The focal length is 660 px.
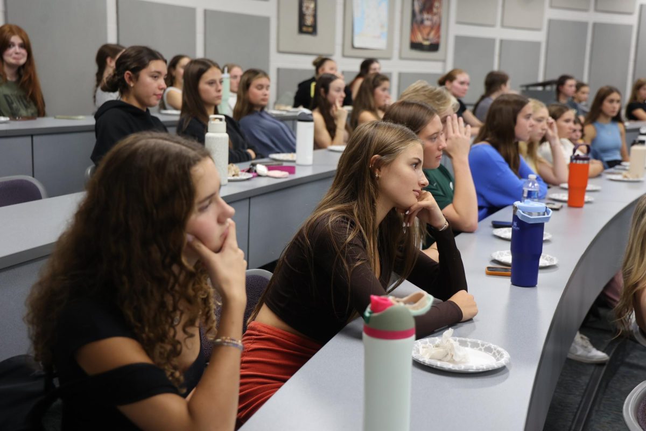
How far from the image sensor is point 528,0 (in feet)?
31.7

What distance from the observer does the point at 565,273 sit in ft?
6.21

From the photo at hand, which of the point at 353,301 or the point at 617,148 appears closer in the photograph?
the point at 353,301

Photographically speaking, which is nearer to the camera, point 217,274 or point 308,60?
point 217,274

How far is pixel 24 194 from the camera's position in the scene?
2414 mm

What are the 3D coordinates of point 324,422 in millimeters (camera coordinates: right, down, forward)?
(3, 321, 1023)

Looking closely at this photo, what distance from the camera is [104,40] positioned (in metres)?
5.56

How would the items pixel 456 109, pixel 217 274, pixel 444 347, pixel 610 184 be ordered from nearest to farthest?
pixel 217 274, pixel 444 347, pixel 456 109, pixel 610 184

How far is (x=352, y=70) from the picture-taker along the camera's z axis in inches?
322

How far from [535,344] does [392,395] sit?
640 mm

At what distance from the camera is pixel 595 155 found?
5723 millimetres

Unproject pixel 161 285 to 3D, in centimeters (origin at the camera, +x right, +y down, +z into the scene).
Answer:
(-25, 11, 102)

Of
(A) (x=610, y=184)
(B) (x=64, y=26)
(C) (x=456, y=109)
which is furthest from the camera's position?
(B) (x=64, y=26)

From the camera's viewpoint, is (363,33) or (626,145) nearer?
(626,145)

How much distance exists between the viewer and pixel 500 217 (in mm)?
2621

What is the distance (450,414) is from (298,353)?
519mm

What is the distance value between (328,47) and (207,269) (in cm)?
704

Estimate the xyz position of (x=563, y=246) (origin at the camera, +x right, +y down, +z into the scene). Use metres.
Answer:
(0.80, 0.10, 2.21)

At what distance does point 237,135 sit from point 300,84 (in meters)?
2.94

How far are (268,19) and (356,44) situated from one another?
1428 mm

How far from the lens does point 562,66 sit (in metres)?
9.97

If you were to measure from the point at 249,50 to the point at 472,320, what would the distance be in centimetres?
585

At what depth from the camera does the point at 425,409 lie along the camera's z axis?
1.07 meters
